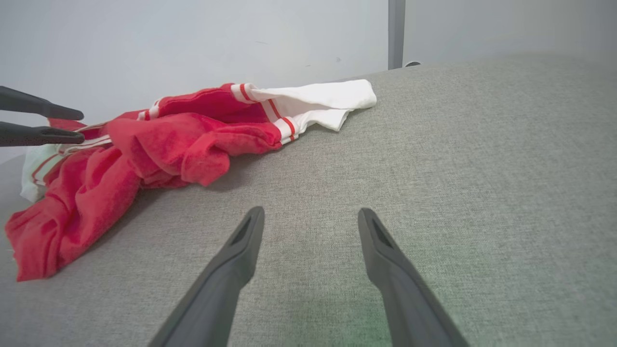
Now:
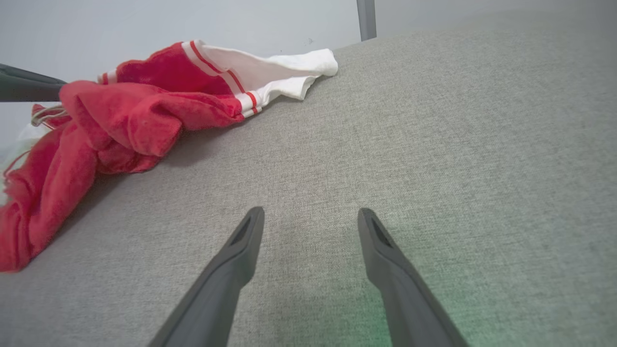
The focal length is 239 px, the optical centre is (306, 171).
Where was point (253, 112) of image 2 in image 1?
[290, 139]
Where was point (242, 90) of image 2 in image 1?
[280, 118]
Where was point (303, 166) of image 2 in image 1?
[340, 203]
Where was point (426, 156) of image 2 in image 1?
[464, 209]
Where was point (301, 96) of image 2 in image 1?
[338, 128]
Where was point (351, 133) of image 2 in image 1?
[388, 174]
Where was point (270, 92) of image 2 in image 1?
[307, 122]
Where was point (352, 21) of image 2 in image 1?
[381, 45]
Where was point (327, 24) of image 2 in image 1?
[356, 46]
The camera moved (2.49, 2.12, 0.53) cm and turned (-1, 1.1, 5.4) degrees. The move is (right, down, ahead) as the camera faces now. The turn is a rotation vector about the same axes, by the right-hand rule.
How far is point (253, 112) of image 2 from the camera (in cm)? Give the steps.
Same point in image 1: (290, 139)
Lens distortion: small
Without the rotation = (290, 139) rotated by (1, -1.1, -5.4) degrees = (282, 137)
Parallax in x = 282 − 253 = 29 px
Pixels from centre = 282 − 306 = -24 px
Depth = (focal length × move right − pixels from centre × move ahead) ÷ parallax = (239 × 2.49 − (-24) × 0.53) ÷ 29 = (595.11 − (-12.72)) ÷ 29 = 607.83 ÷ 29 = 21.0 cm
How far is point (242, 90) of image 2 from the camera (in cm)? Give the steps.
Same point in image 1: (280, 118)
Lens distortion: small
Without the rotation = (280, 118) rotated by (1, -1.1, -5.4) degrees = (270, 116)
Parallax in x = 270 − 242 = 28 px
Pixels from centre = 270 − 306 = -36 px
Depth = (focal length × move right − pixels from centre × move ahead) ÷ parallax = (239 × 2.49 − (-36) × 0.53) ÷ 28 = (595.11 − (-19.08)) ÷ 28 = 614.19 ÷ 28 = 21.9 cm
